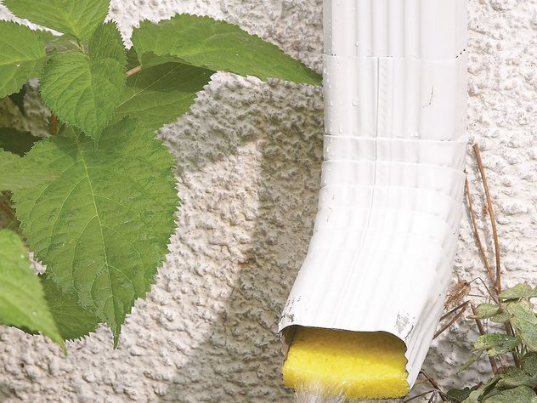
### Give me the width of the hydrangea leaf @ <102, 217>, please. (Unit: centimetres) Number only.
9

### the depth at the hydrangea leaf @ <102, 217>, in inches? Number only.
28

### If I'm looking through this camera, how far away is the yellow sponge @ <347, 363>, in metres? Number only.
0.71

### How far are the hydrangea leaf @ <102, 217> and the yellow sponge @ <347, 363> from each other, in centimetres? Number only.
17

